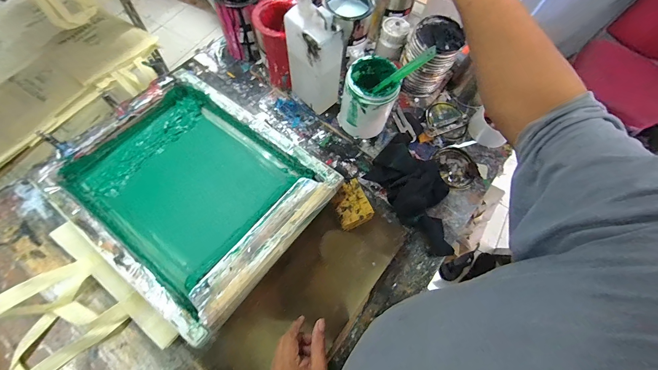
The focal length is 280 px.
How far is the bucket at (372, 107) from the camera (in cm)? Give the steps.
Edge pixels: (378, 56), (361, 139)
Actual size: about 17.4 cm
Apparent size = sqrt((378 - 361)^2 + (139 - 56)^2) = 85 px
Distance = focal length * actual size / apparent size = 280 * 17.4 / 85 = 57.3 cm
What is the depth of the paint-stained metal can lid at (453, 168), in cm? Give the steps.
Edge pixels: (439, 149), (470, 186)
Actual size: about 10.5 cm
Apparent size = sqrt((470 - 439)^2 + (186 - 149)^2) = 48 px
Distance = focal length * actual size / apparent size = 280 * 10.5 / 48 = 61.2 cm
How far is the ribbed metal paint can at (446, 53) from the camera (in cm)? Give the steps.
Edge pixels: (449, 17), (405, 92)
Actual size: about 19.1 cm
Apparent size = sqrt((449 - 405)^2 + (92 - 17)^2) = 87 px
Distance = focal length * actual size / apparent size = 280 * 19.1 / 87 = 61.5 cm
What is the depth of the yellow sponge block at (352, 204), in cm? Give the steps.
Edge pixels: (342, 183), (363, 223)
Actual size: about 8.8 cm
Apparent size = sqrt((363 - 342)^2 + (223 - 183)^2) = 45 px
Distance = focal length * actual size / apparent size = 280 * 8.8 / 45 = 54.8 cm
